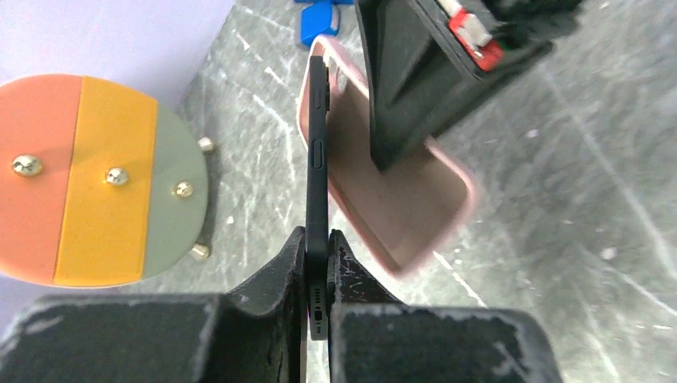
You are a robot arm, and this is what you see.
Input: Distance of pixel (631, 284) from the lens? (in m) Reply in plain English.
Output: The estimated depth of pixel (631, 284) from the camera is 0.209 meters.
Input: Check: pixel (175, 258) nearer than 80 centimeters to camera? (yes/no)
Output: yes
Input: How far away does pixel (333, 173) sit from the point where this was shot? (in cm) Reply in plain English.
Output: Relative to the camera, pixel (333, 173) sits at a depth of 20.8 centimeters.
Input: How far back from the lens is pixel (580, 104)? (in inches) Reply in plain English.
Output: Relative to the camera, pixel (580, 104) sits at a depth of 9.4 inches.
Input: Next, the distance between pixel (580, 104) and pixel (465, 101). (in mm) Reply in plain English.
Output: The segment joining pixel (580, 104) and pixel (465, 101) has a length of 164 millimeters.
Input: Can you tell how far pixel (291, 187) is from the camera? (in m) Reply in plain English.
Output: Pixel (291, 187) sits 0.399 meters from the camera.
